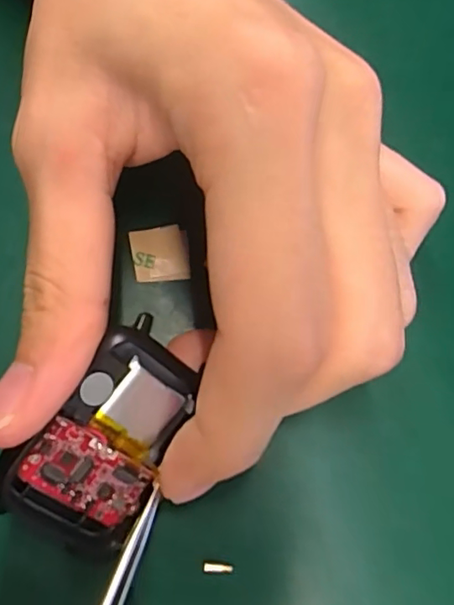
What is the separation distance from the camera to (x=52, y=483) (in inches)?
4.70

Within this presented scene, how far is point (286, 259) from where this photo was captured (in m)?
0.093

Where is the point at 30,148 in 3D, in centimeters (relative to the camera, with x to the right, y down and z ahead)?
(-4.3, -3.3, 10.8)

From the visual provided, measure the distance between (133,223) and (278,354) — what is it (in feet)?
0.256

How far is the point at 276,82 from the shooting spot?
0.282 ft

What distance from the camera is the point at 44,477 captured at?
0.118 m

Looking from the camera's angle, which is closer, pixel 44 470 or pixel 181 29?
pixel 181 29

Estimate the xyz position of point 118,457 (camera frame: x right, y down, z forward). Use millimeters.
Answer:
(-25, 33, 126)

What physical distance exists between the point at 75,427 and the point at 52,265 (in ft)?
0.114

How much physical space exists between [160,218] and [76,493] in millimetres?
74

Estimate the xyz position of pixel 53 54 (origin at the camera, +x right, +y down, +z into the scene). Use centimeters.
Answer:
(-4.0, -5.7, 11.0)

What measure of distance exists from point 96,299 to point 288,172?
0.047 metres

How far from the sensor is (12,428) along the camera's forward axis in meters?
0.106

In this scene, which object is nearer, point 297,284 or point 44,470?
point 297,284

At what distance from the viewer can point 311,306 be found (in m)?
0.095

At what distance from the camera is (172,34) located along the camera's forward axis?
95mm

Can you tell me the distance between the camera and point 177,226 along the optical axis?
6.19 inches

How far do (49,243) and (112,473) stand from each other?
0.053 meters

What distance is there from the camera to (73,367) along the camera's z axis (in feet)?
0.356
